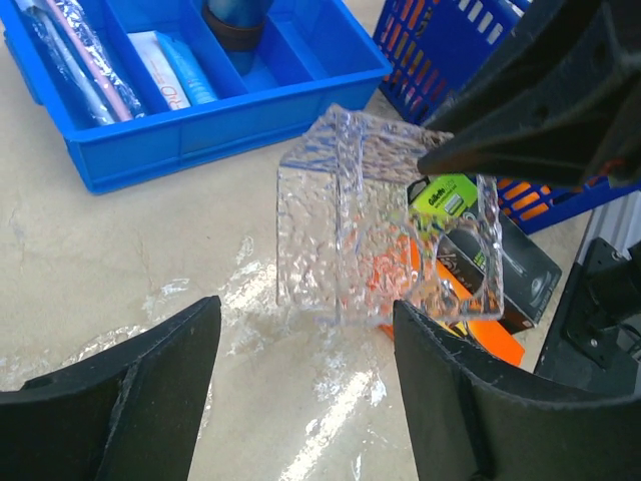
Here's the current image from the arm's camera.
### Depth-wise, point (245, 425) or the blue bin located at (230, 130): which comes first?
Point (245, 425) is closest.

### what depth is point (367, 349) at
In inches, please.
15.1 inches from the camera.

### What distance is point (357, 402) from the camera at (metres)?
About 0.359 metres from the camera.

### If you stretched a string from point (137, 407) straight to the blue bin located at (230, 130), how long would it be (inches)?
About 13.6 inches apart.

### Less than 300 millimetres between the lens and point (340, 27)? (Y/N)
N

